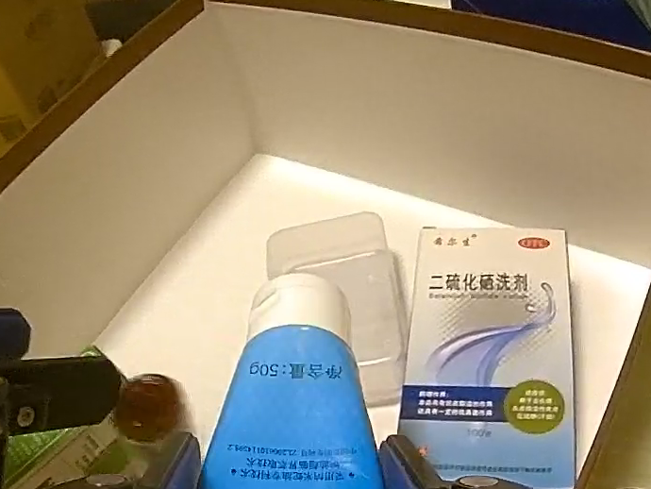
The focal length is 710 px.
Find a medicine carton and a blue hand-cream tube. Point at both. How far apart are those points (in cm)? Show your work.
Medicine carton: at (490, 356), depth ~ 25.8 cm
Blue hand-cream tube: at (286, 460), depth ~ 12.9 cm
Offset across the image ~ 7.6 cm
Depth offset = 25.8 - 12.9 = 12.9 cm
Straight-line distance = sqrt(offset across the image**2 + depth offset**2) = sqrt(7.6**2 + 12.9**2) = 15.0 cm
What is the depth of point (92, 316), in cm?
35.0
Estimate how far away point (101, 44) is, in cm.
124.3
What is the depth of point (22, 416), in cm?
16.4
